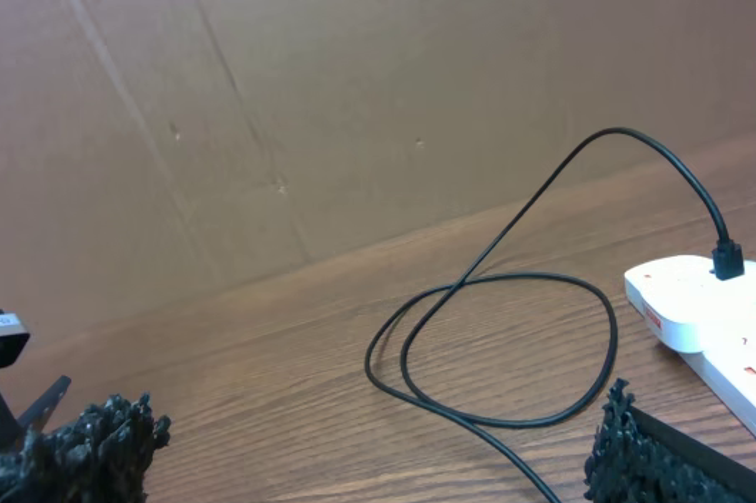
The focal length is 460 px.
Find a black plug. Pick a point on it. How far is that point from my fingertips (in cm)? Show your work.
Where the fingertips would meet: at (375, 424), depth ≈ 9.5 cm
Black plug: at (728, 254), depth ≈ 26.8 cm
Forward = object depth - fingertip depth = 26.8 - 9.5 = 17.3 cm
Right of the fingertips ≈ 20.5 cm
Down from the fingertips ≈ -3.5 cm
Total distance = sqrt(forward^2 + right^2 + down^2) = sqrt(17.3^2 + 20.5^2 + (-3.5)^2) = 27.1 cm
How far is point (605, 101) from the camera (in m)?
0.553
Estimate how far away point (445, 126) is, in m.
0.574
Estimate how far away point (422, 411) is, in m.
0.342
